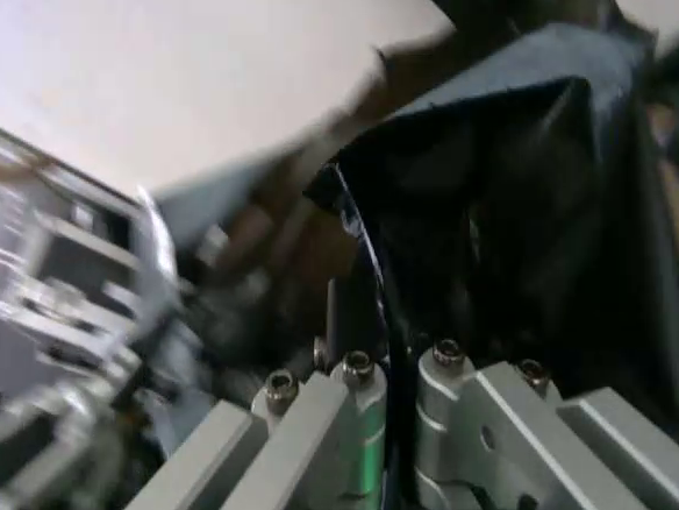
Input: From where this photo was taken, how far away is point [261, 82]? Answer in a sentence.
Output: Along the camera's viewing axis, point [261, 82] is 537 mm out.
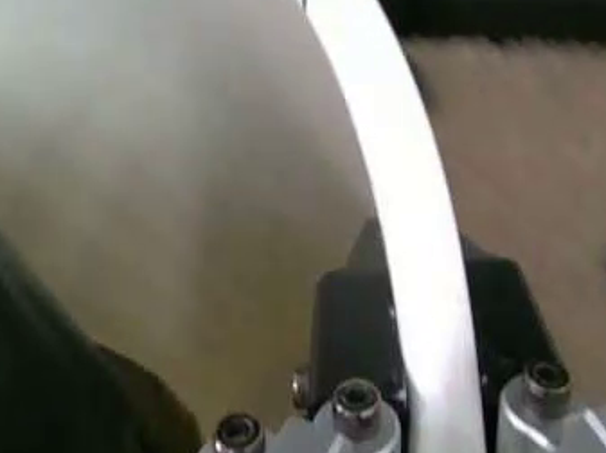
Input: From where this photo was taken, how far away is point [585, 326]? Answer in a sentence.
Output: Along the camera's viewing axis, point [585, 326] is 358 mm out.
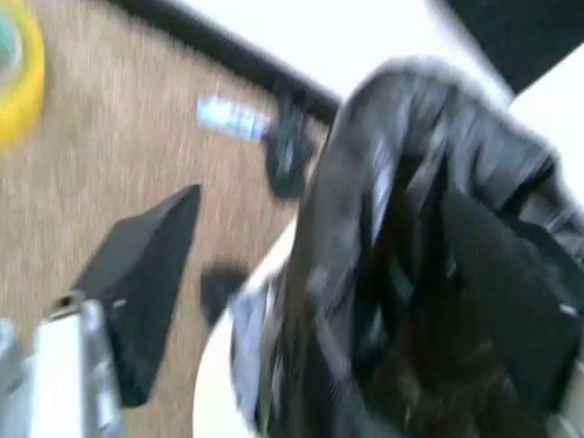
Input: From where this photo was taken, how far away is point [192, 132]? Answer in a sentence.
Output: Along the camera's viewing axis, point [192, 132] is 463 mm out.
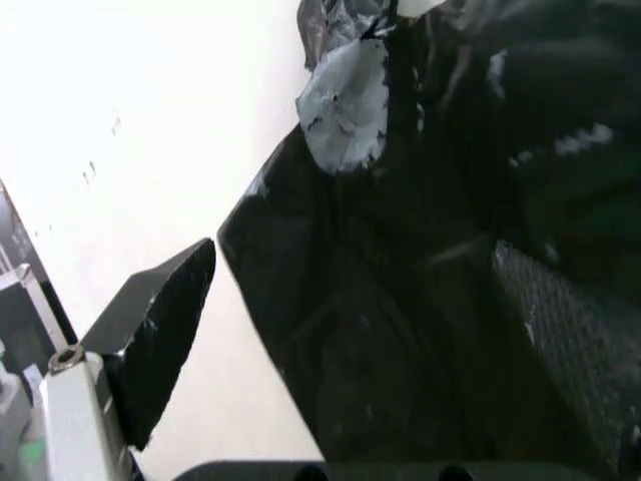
Input: From where this photo was taken, how far away is point [175, 121]? Answer in a sentence.
Output: Along the camera's viewing axis, point [175, 121] is 371 mm out.
